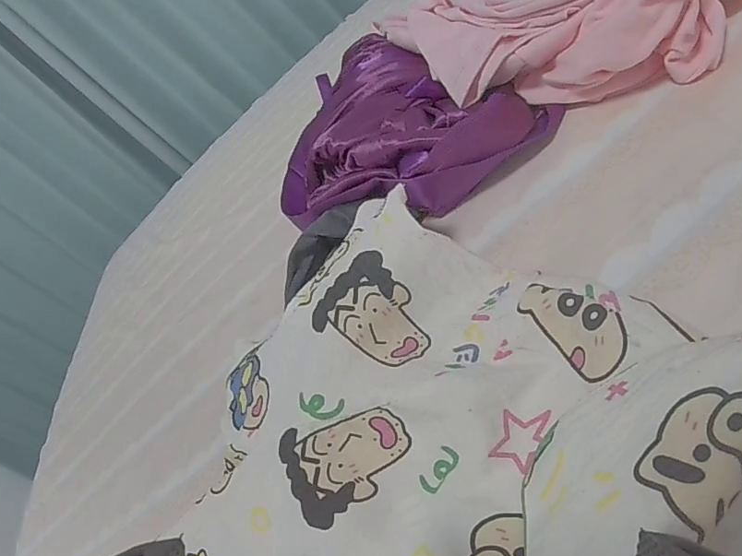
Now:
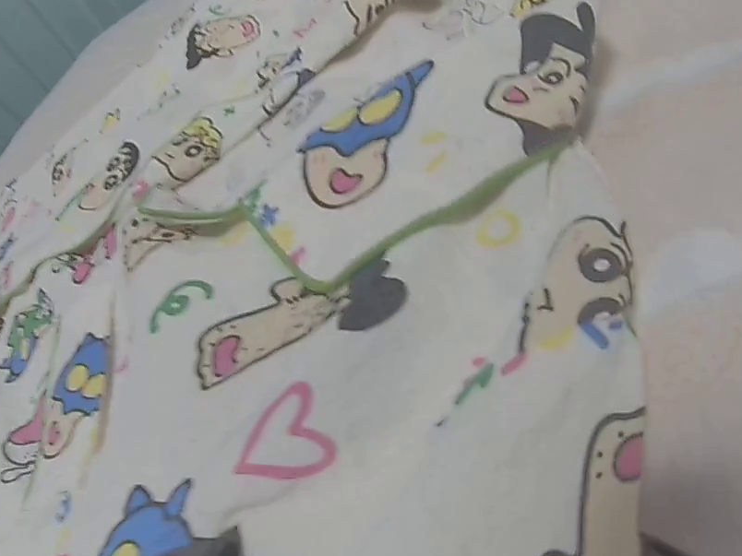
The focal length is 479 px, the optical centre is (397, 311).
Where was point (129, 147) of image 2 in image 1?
out of view
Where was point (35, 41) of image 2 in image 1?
[49, 266]
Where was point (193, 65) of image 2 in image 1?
[318, 523]
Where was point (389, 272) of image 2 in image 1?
out of view
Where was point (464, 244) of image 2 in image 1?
out of view
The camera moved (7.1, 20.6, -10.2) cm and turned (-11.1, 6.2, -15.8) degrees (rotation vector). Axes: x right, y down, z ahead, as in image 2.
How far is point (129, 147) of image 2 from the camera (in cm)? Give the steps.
In image 1: out of view, so can't triangulate
Depth ≈ 25.5 cm
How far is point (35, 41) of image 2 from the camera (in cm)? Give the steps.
In image 1: (49, 266)
Lens distortion: too large to triangulate
Depth ≈ 126.1 cm
